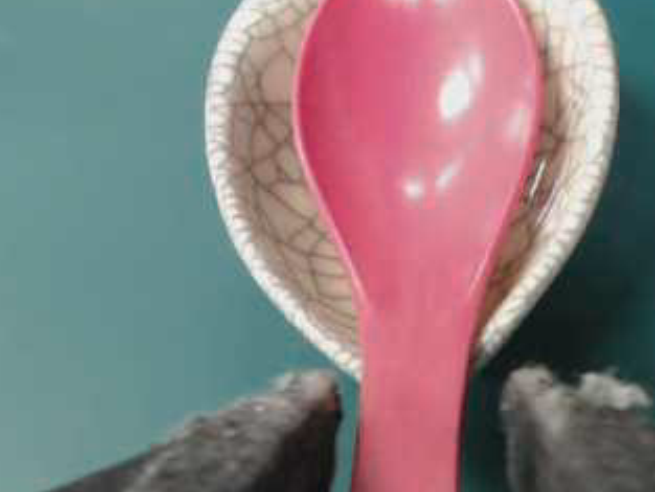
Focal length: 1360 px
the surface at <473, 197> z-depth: 8 inches
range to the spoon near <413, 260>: 8 inches
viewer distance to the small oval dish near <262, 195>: 8 inches
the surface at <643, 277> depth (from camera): 8 inches
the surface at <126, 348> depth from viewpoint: 9 inches
